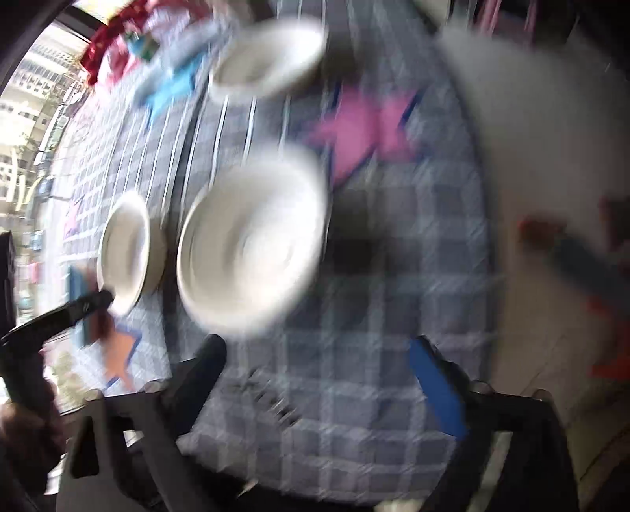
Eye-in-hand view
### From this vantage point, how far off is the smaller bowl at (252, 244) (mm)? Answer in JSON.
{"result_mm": 212}

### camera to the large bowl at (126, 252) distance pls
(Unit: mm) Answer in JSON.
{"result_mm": 261}

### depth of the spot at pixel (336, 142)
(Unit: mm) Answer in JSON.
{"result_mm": 200}

